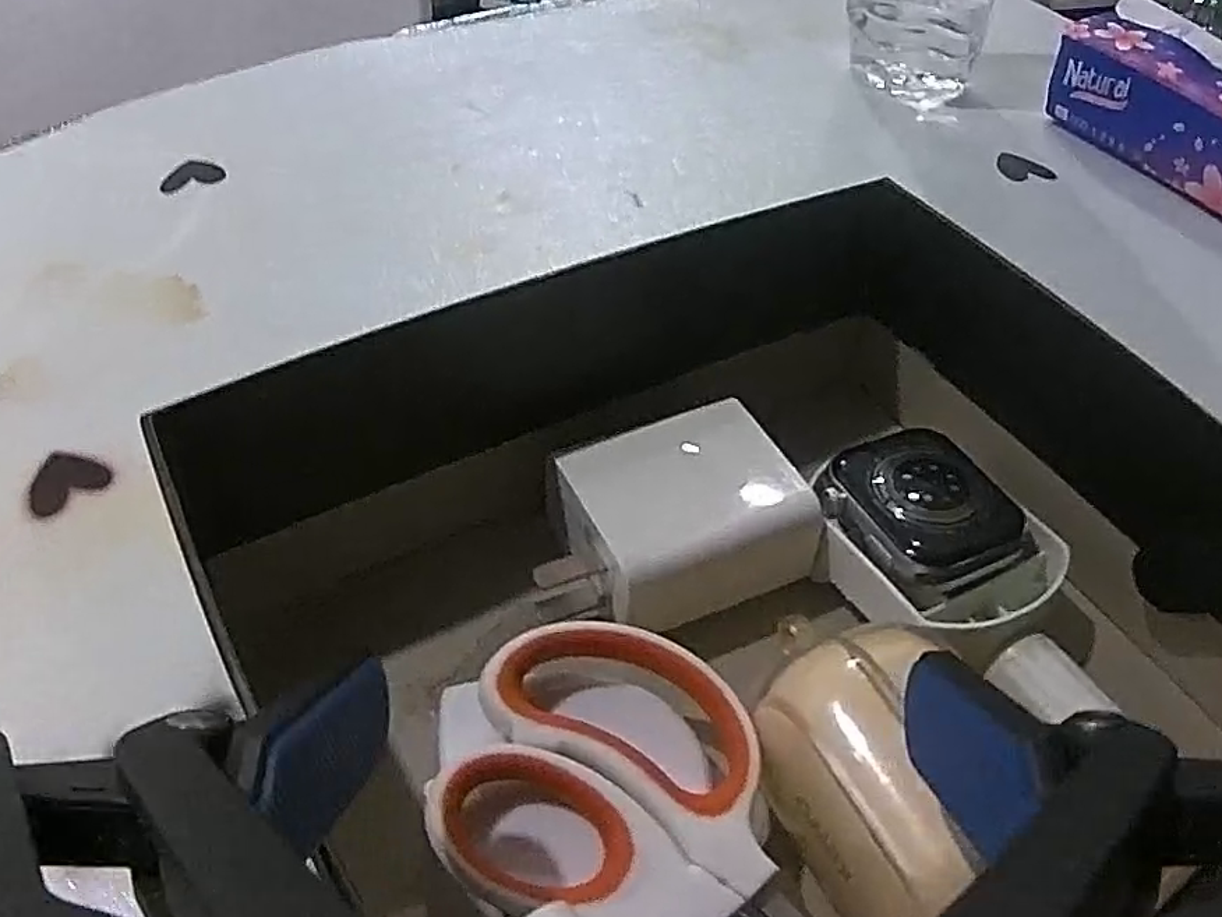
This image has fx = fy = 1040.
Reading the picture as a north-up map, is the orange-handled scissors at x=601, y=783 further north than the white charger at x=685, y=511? no
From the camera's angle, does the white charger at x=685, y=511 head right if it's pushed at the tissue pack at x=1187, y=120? yes
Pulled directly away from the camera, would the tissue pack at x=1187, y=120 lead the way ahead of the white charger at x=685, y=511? yes
